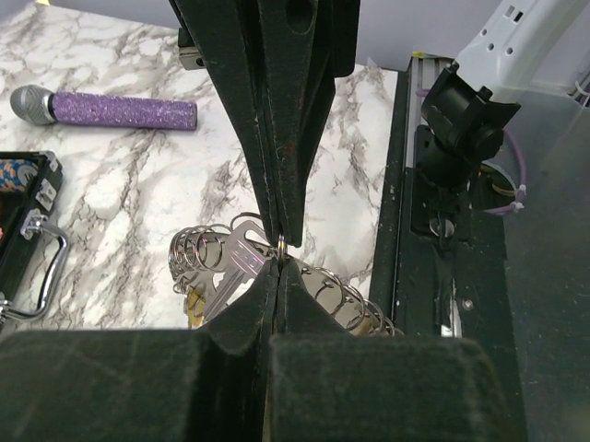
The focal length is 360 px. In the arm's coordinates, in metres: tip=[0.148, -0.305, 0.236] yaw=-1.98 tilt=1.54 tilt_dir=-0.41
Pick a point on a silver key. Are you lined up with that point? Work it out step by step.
Silver key: at (246, 261)
Spot straight below the gripper: (282, 270)
Gap right in the image ≈ -0.015 m
Gap up in the image ≈ 0.004 m
Image right, in the arm's axes = (cos(yaw), sin(yaw)) = (cos(-1.98), sin(-1.98)) = (-0.398, -0.917)
Image up, in the arm's axes = (-sin(yaw), cos(yaw)) = (0.917, -0.398)
Move = gap right × image right + gap up × image up = -0.015 × (-0.398, -0.917) + 0.004 × (0.917, -0.398) = (0.010, 0.012) m
Target = tip + move = (0.148, -0.305) + (0.010, 0.012) = (0.158, -0.293) m
Length of the move = √(0.010² + 0.012²) = 0.016 m
Lined up (within 0.02 m)? 0.016 < 0.02, so yes
